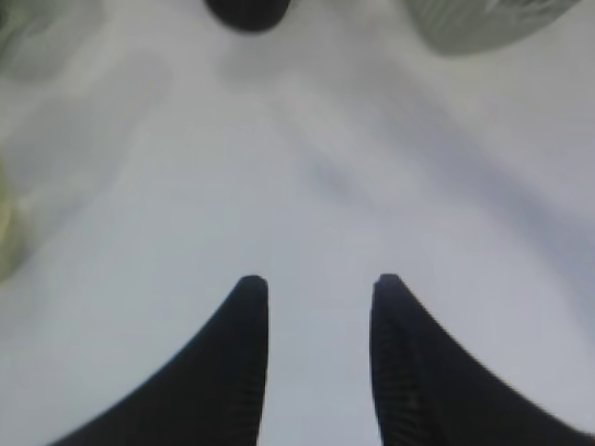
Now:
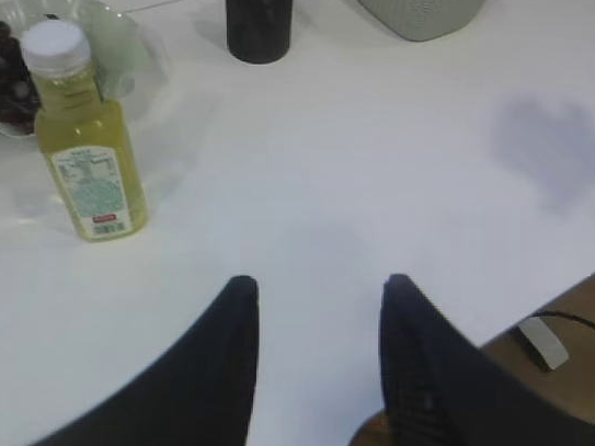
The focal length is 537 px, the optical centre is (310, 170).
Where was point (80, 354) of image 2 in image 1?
out of view
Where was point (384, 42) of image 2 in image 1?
[405, 40]
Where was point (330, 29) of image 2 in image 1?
out of view
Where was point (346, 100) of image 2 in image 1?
[336, 119]
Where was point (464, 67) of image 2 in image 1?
[488, 107]
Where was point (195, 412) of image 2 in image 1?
on the gripper
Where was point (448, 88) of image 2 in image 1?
[463, 133]
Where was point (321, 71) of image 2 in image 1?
[316, 65]
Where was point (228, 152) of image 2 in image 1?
[162, 164]
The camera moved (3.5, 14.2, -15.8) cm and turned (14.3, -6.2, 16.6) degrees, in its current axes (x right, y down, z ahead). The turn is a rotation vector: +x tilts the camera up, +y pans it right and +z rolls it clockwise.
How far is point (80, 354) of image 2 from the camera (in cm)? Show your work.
Same point in image 1: out of view, so can't triangulate
Estimated depth ≈ 42.6 cm
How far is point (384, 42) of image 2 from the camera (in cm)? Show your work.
Same point in image 1: (405, 40)
Lens distortion: small
Corrected for the turn = (405, 40) rotated by (-14.3, 6.2, -16.6) degrees = (440, 144)
Shift in y = 144 - 42 = 102 px
Pixels from centre = 144 - 170 = -26 px
Depth = (focal length · move down - pixels from centre · move ahead) / shift = (537 · 14.2 - (-26) · (-15.8)) / 102 = (7625.4 - 410.8) / 102 = 7214.6 / 102 = 70.7 cm
